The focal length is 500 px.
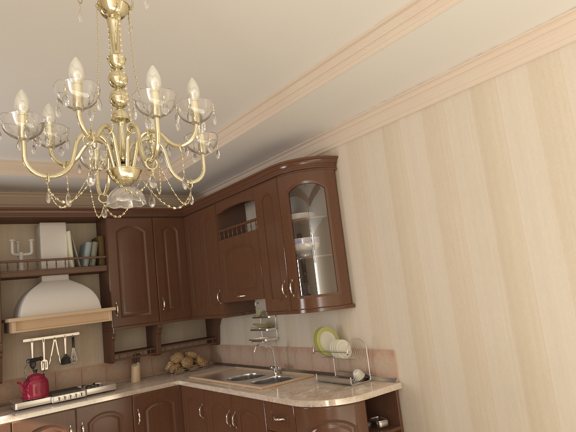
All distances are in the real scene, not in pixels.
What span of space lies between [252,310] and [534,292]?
2.41m

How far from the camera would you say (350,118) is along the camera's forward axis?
3248mm

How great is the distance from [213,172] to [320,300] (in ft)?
5.18

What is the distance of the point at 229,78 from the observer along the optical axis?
8.78 ft

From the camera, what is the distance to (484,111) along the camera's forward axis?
253 cm

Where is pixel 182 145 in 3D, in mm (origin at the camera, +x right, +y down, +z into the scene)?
(-271, -180, 1280)

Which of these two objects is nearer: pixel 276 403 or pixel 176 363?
pixel 276 403

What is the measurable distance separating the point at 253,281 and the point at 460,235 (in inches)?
63.8

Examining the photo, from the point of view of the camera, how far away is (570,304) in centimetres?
220

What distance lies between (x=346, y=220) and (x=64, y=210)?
7.53 feet

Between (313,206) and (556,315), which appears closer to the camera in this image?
(556,315)

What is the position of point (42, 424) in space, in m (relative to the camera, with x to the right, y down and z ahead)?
(-1.68, 1.43, 3.41)

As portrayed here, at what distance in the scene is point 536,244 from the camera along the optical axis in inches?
91.5

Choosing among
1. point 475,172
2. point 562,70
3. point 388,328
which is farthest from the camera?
point 388,328

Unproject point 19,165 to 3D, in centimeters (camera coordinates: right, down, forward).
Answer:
(-196, -37, 363)

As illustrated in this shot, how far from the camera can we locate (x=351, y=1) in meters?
2.08

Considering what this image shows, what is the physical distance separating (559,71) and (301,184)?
1.65 meters

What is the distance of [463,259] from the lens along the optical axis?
2.63 meters

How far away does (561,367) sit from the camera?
2237mm

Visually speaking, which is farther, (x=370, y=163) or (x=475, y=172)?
(x=370, y=163)

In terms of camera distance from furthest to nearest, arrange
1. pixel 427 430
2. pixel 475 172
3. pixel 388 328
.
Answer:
pixel 388 328 > pixel 427 430 > pixel 475 172

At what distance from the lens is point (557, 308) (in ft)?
7.38

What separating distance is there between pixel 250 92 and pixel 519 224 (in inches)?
63.4
